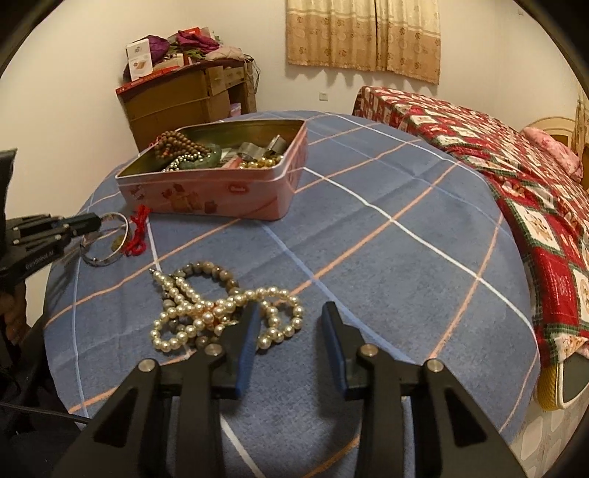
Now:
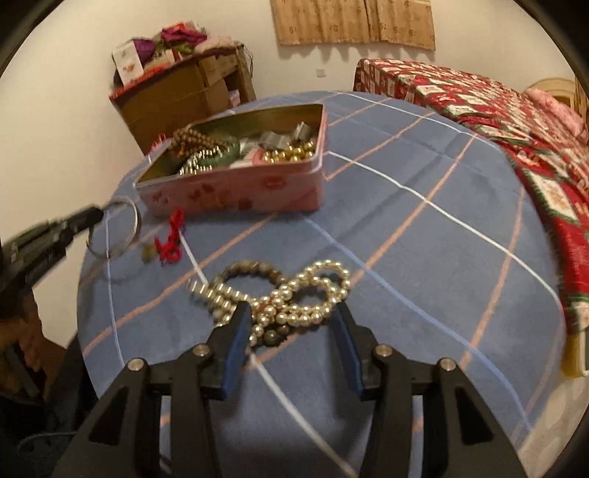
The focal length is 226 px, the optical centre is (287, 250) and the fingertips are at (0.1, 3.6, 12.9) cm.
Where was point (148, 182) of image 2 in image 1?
[128, 177]
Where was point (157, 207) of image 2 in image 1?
[133, 201]
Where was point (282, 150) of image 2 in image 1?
[256, 160]
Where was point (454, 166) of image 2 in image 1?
[429, 189]
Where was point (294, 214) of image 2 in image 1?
[254, 221]
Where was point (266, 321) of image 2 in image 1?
[201, 326]
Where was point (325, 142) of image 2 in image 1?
[298, 156]
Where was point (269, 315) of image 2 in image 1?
[206, 321]
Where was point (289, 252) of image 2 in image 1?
[241, 257]
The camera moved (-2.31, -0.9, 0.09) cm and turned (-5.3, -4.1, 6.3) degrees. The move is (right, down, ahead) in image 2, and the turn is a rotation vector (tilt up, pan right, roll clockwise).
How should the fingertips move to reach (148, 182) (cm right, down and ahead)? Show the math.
Same point in image 1: (128, 177)
Lens distortion: too large to triangulate
Depth by eye: about 18.7 cm
Right of the camera: about -13.9 cm
Down from the camera: about -6.8 cm
Offset = (right, down, depth) - fingertips = (-13.9, -6.8, 18.7) - (0.1, 3.6, 12.9) = (-14.0, -10.4, 5.8) cm
Between the fingers? no
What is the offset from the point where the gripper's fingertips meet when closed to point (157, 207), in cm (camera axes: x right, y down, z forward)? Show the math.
Same point in image 1: (133, 201)
Lens distortion: too large to triangulate
Depth by eye: about 21.2 cm
Right of the camera: about -14.1 cm
Down from the camera: about -4.7 cm
Offset = (right, down, depth) - fingertips = (-14.1, -4.7, 21.2) - (0.1, 3.6, 12.9) = (-14.2, -8.3, 8.3) cm
Between the fingers? no
